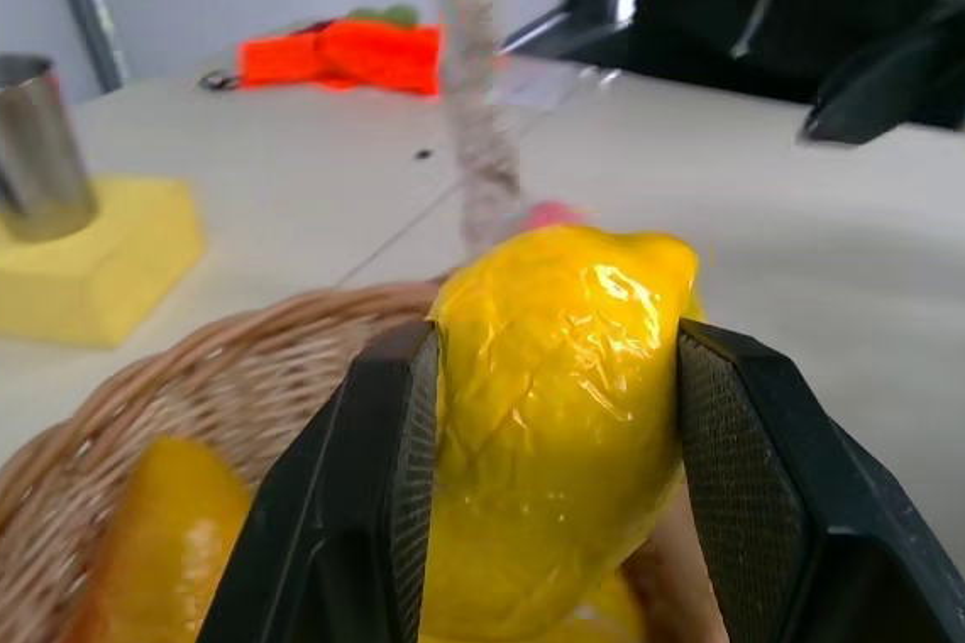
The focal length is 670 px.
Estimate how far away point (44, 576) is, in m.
0.18
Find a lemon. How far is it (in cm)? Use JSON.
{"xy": [552, 423], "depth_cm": 9.3}
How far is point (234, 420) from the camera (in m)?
0.24
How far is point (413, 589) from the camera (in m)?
0.07
